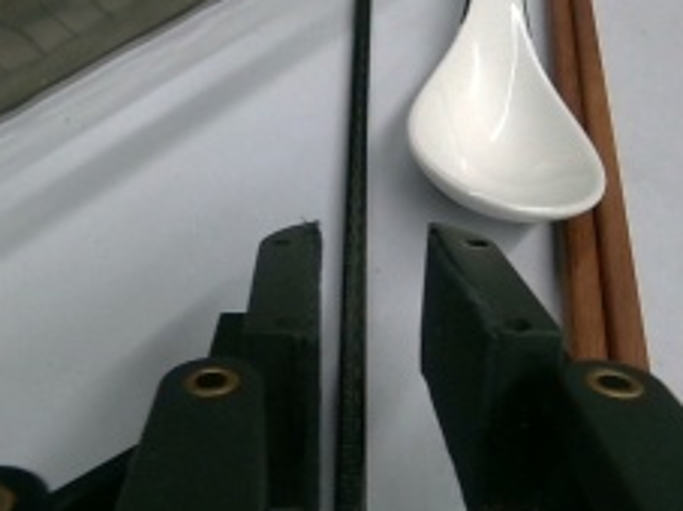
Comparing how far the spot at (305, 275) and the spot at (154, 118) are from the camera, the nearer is the spot at (305, 275).
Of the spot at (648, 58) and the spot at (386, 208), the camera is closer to the spot at (386, 208).
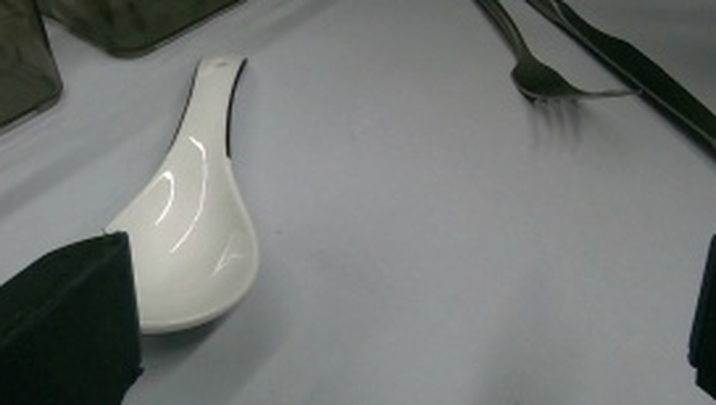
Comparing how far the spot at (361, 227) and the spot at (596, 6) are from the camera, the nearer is the spot at (361, 227).
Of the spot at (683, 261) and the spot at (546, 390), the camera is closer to the spot at (546, 390).
